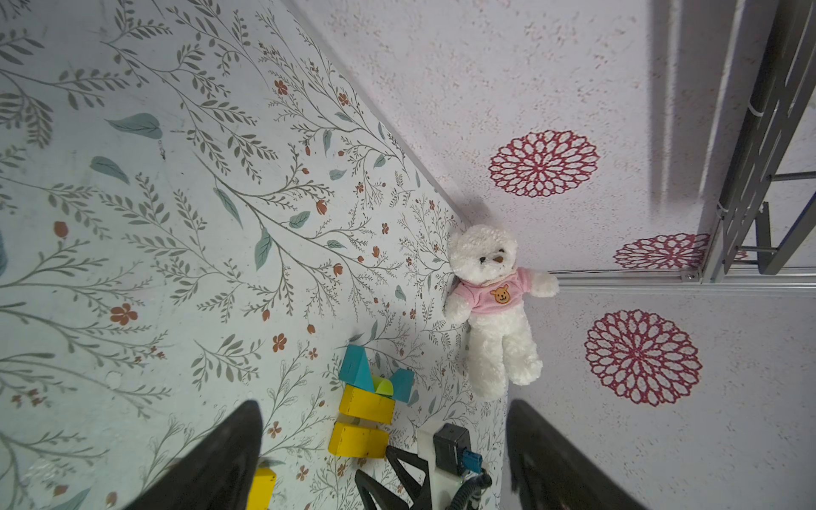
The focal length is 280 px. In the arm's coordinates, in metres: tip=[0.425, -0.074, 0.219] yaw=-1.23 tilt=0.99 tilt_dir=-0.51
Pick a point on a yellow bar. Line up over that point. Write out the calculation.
Yellow bar: pixel (361, 404)
Where the gripper would land: (191, 338)
Gap right in the picture ≈ 0.179 m
Gap up in the picture ≈ -0.093 m
Picture right, in the arm's axes = (cos(yaw), sin(yaw)) = (cos(-1.23), sin(-1.23)) = (0.334, -0.942)
Picture up, in the arm's axes = (-sin(yaw), cos(yaw)) = (0.942, 0.334)
Move = gap right × picture right + gap up × picture up = 0.179 × (0.334, -0.942) + (-0.093) × (0.942, 0.334) = (-0.028, -0.200) m
Goal = tip + move = (0.425, -0.074) + (-0.028, -0.200) = (0.397, -0.274) m
Length of the move = √((-0.028)² + (-0.200)²) = 0.202 m
Lined up to begin with (within 0.02 m)? 0.202 ≥ 0.02, so no
